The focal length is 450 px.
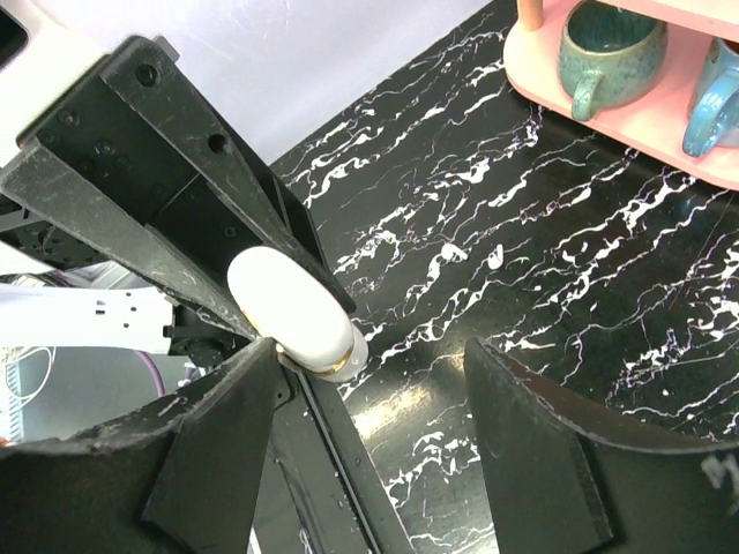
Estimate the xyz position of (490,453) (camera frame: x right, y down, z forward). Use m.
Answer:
(0.030, 0.044, 0.115)

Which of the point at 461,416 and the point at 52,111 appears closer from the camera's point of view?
the point at 52,111

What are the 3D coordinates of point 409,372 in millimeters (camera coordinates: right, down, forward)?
(40, 104, 520)

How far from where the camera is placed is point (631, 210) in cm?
49.1

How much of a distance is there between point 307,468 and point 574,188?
0.448 m

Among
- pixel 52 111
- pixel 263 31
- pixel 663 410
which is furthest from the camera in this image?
pixel 263 31

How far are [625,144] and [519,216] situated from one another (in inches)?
5.70

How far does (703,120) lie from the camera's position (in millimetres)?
382

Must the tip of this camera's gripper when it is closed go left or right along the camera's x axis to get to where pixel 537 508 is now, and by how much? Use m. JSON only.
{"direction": "right", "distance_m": 0.032}

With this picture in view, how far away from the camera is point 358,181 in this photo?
2.112 feet

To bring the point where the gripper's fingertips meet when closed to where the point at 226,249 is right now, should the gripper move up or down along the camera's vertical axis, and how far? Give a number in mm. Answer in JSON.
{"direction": "up", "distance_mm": 35}

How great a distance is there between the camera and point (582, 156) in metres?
0.533

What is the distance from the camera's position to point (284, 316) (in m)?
0.144

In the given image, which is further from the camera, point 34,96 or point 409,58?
point 409,58

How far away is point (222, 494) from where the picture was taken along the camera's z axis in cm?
9.4

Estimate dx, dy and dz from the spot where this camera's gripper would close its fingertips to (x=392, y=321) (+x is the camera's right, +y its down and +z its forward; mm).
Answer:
(23, 28, 400)

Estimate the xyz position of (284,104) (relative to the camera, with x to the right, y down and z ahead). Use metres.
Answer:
(-0.139, -0.277, 0.702)

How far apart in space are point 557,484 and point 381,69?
28.48 inches

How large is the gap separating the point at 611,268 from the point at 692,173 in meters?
0.126

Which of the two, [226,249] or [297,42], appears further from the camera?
[297,42]

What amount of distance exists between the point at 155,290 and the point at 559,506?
0.478 meters

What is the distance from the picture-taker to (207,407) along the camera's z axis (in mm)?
86

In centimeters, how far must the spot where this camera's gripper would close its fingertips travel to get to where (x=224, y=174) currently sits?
8.4

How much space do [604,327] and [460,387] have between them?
6.34 inches

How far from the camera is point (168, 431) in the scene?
0.237 ft

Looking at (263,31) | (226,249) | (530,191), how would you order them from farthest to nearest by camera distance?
(263,31), (530,191), (226,249)

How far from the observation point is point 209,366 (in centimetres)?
52.9
